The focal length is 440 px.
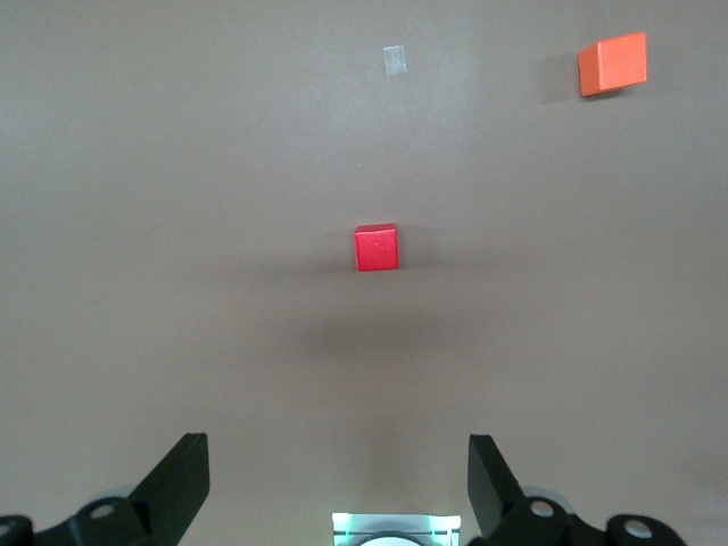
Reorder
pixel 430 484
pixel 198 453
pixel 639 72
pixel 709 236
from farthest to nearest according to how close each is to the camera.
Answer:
pixel 430 484, pixel 709 236, pixel 639 72, pixel 198 453

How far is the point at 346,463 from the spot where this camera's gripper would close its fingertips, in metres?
0.529

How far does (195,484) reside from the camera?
140mm

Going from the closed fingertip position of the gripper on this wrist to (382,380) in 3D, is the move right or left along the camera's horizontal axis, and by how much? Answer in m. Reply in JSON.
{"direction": "right", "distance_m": 0.032}

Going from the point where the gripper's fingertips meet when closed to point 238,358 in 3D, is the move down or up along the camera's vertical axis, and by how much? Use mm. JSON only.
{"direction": "down", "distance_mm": 50}

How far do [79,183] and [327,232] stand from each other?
32.3cm

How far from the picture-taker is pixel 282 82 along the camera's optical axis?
0.522 meters

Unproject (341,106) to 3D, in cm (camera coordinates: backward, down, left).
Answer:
(-52.7, -20.6, 3.1)

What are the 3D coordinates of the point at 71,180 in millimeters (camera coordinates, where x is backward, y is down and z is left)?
(-557, -125, 378)

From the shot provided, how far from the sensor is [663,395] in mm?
608

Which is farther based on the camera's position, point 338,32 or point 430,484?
point 430,484

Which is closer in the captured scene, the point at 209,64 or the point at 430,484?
the point at 209,64

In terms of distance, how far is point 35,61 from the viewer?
52.3cm

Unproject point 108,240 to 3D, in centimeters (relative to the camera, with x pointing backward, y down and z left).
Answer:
(-57.5, -4.9, 34.0)

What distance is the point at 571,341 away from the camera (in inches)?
23.32

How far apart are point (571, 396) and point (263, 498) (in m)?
0.479

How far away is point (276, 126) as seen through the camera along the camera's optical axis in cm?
53.5

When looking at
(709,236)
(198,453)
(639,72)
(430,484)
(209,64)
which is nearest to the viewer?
(198,453)

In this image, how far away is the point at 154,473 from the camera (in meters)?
0.123

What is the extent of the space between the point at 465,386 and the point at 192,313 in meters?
0.388

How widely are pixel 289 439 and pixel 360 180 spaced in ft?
1.258

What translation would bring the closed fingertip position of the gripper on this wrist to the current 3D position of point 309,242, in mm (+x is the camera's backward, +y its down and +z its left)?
(-405, -107, 64)

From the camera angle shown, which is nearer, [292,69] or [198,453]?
[198,453]

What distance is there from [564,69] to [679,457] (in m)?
0.562

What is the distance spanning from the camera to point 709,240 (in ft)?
1.817

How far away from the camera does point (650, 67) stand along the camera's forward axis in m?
0.507

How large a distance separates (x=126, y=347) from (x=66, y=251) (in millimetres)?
150
